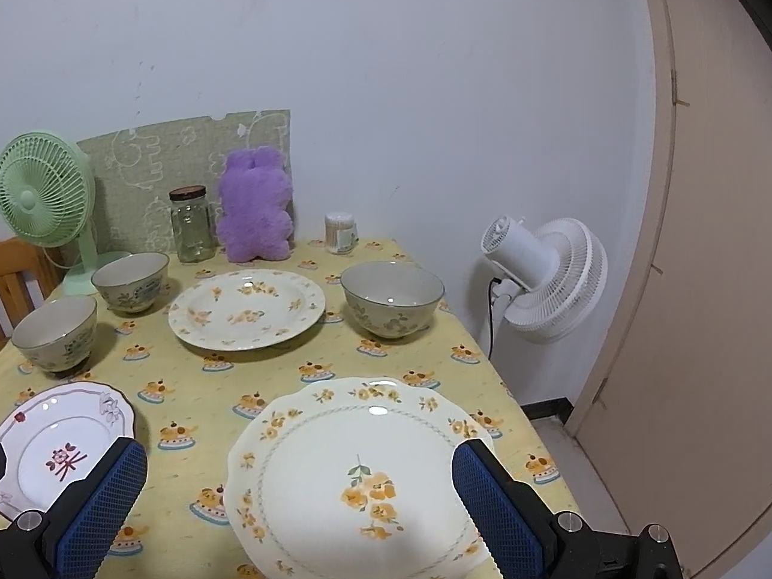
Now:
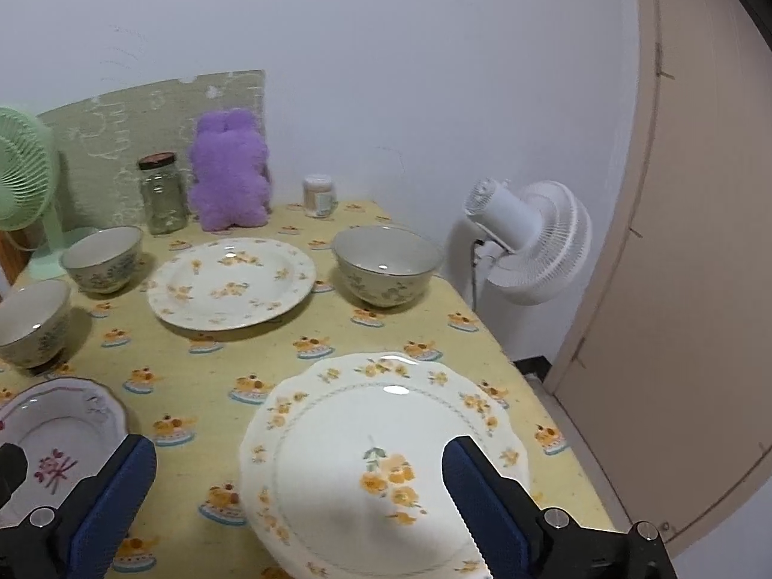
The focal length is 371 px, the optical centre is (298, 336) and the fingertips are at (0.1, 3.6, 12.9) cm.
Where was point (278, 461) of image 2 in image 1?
[266, 469]
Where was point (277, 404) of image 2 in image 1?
[272, 417]
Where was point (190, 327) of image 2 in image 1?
[203, 346]
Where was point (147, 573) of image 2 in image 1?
[133, 558]
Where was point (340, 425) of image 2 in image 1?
[329, 442]
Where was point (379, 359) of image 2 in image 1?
[373, 384]
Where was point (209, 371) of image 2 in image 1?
[216, 387]
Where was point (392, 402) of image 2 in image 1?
[381, 424]
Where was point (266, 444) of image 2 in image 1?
[256, 452]
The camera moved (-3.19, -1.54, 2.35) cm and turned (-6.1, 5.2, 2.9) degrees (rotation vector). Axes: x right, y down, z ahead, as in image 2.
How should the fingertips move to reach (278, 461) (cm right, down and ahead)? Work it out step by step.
Match in image 1: (266, 469)
Lens distortion: small
Corrected for the turn = (266, 469) rotated by (6.1, -5.2, -2.9) degrees = (239, 429)
Parallax in x = 239 - 278 = -39 px
Pixels from centre = 239 - 298 = -59 px
Depth = (focal length * move right - pixels from centre * move ahead) / parallax = (371 * (-3.19) - (-59) * 2.35) / (-39) = (-1183.49 - (-138.65)) / (-39) = -1044.84 / (-39) = 26.8 cm
Right of the camera ~ -1.5 cm
Down from the camera ~ 9.4 cm
From the fingertips = (right, down, depth) - fingertips = (-1.5, 9.4, 26.8) - (0.1, 3.6, 12.9) = (-1.6, 5.8, 13.9) cm
Between the fingers? no
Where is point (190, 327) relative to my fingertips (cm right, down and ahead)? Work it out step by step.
Match in image 1: (203, 346)
Lens distortion: small
Corrected for the turn = (203, 346) rotated by (6.1, -5.2, -2.9) degrees = (166, 312)
Parallax in x = 166 - 190 = -24 px
Pixels from centre = 166 - 298 = -132 px
Depth = (focal length * move right - pixels from centre * move ahead) / parallax = (371 * (-3.19) - (-132) * 2.35) / (-24) = (-1183.49 - (-310.2)) / (-24) = -873.29 / (-24) = 36.4 cm
Right of the camera ~ -11.0 cm
Down from the camera ~ -0.9 cm
From the fingertips = (right, down, depth) - fingertips = (-11.0, -0.9, 36.4) - (0.1, 3.6, 12.9) = (-11.1, -4.5, 23.5) cm
Between the fingers? no
